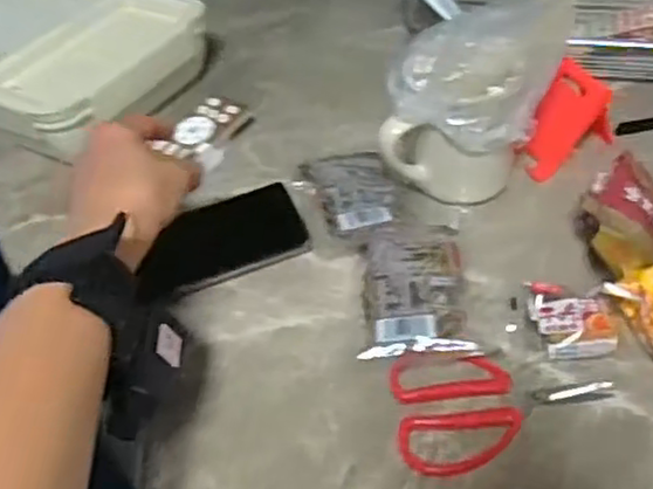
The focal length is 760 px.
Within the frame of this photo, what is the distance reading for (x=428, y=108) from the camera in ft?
1.59

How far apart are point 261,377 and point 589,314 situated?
0.20 meters

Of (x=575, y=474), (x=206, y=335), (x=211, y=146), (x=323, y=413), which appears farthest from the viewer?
(x=211, y=146)

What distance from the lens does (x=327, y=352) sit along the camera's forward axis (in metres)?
0.48

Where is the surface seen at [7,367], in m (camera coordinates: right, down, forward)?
(-0.126, 0.048, 0.311)

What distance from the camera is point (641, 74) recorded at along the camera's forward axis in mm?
633

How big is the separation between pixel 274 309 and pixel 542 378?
0.576 feet

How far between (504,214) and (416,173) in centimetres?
7.2

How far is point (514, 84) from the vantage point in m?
0.49

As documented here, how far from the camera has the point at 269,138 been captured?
0.62 m

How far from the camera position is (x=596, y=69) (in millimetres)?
643

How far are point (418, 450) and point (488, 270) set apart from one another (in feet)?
0.46

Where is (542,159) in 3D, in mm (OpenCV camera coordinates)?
(164, -64, 570)

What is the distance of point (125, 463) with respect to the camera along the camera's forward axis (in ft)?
1.56

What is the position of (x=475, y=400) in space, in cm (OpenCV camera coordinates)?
(8.7, 9.1, 44.8)

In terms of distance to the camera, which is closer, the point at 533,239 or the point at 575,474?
the point at 575,474

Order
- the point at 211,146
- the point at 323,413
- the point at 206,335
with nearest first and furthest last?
the point at 323,413 < the point at 206,335 < the point at 211,146

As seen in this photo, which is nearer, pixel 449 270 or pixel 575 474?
pixel 575 474

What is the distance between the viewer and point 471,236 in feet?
1.75

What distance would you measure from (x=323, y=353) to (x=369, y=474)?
0.08 metres

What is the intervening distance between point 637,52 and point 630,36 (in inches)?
0.58

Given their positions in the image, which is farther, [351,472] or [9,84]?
[9,84]

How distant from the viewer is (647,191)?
0.51 m
